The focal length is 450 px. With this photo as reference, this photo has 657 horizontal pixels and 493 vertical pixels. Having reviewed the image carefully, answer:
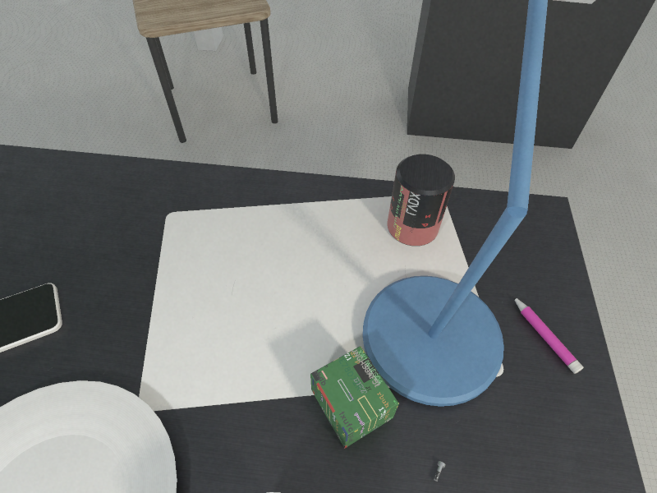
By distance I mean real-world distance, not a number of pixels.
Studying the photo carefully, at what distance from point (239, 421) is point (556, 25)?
5.028ft

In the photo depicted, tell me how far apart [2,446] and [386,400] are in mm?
396

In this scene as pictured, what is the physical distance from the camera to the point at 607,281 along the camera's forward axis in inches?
55.91

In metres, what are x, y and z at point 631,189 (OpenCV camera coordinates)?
(1.116, -0.210, 1.664)

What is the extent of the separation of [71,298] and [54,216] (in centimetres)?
15.6

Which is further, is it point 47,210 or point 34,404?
point 47,210

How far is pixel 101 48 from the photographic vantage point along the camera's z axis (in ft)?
7.29

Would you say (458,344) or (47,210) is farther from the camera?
(47,210)

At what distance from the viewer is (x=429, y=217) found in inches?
22.91

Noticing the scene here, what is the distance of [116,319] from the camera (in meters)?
0.56

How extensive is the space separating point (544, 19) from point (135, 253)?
0.55 metres

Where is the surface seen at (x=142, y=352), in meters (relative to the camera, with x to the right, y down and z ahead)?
(-0.221, 0.126, 0.536)

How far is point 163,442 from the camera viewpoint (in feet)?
1.50

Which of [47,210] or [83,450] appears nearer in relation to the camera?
[83,450]

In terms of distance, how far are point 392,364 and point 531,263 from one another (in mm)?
257

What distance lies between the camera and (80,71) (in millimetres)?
2105

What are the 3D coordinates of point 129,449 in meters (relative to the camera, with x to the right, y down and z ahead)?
(-0.204, 0.208, 0.464)

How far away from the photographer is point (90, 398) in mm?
488

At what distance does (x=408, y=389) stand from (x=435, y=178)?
0.832ft

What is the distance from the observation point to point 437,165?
1.883 feet

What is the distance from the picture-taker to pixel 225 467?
0.46 meters
